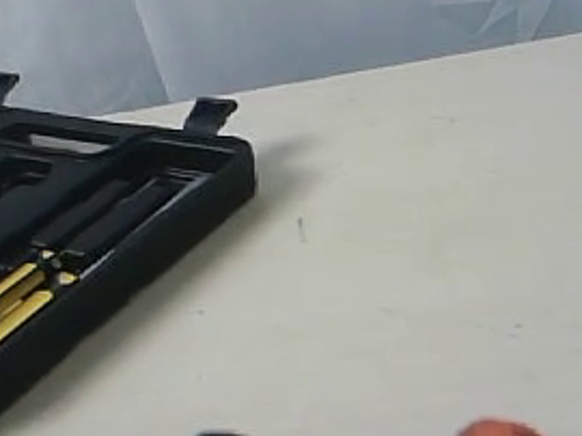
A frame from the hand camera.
The distance from the camera to the surface at (537, 212) is 50.7cm.
The distance from the camera to the surface at (466, 139) is 58.3cm.
The surface at (438, 117) is at a depth of 61.2cm.
Between the surface at (184, 93) and the surface at (22, 173), the one lying at greater depth is the surface at (184, 93).
From the viewpoint of this photo, the surface at (102, 238) is 53.4cm away.
Seen from the camera, the surface at (292, 167) lies at a depth of 60.1cm.
The straight-line distance between the surface at (466, 139) and the surface at (537, 212) is 8.9cm.
